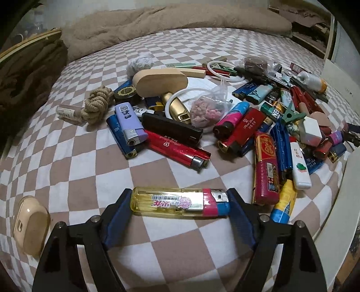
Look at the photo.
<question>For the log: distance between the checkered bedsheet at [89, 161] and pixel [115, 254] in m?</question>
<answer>About 0.103 m.</answer>
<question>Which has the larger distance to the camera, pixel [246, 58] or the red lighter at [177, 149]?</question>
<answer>Pixel [246, 58].</answer>
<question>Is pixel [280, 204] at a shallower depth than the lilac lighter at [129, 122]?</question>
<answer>Yes.</answer>
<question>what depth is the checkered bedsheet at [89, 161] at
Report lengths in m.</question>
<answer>About 0.135 m.</answer>
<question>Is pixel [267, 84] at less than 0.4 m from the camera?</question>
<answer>Yes.</answer>
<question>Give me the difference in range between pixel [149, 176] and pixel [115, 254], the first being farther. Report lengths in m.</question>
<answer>About 0.045 m.</answer>
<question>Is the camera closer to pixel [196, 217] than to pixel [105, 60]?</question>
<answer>Yes.</answer>
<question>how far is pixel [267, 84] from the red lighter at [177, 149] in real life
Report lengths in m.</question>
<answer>About 0.217 m.</answer>
